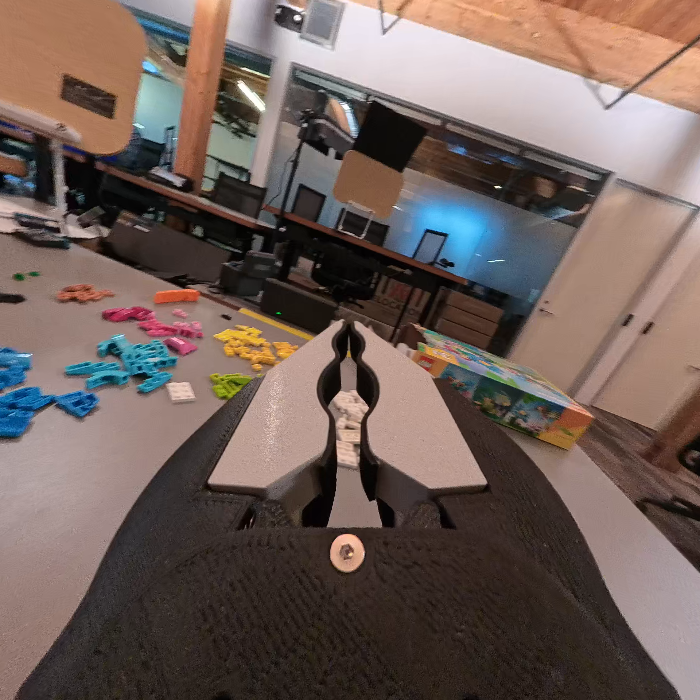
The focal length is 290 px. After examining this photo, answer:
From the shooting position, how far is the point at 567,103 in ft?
9.806

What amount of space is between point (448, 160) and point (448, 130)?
0.999 feet

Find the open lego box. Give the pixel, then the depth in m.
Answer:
(500, 394), 0.409 m

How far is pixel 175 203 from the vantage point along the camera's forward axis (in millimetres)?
1928

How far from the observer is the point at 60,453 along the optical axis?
0.167 meters

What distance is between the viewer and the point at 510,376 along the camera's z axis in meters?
0.445

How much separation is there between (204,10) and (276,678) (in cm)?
351.5

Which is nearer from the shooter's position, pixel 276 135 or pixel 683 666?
pixel 683 666

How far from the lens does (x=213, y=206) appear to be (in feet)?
5.576

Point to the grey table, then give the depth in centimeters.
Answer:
(94,492), 15.4 centimeters

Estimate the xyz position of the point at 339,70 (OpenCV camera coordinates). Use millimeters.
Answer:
(-111, -3097, 3251)

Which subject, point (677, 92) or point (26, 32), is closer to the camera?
point (26, 32)

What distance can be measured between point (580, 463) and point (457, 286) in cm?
361.2

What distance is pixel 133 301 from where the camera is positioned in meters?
0.376

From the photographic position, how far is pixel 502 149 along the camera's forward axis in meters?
3.281

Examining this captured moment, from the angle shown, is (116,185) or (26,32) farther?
(116,185)

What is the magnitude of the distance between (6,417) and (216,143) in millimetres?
4817

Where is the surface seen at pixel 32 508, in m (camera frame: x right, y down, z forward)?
(-0.149, 0.075, 0.138)

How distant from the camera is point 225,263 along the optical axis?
1.752 ft
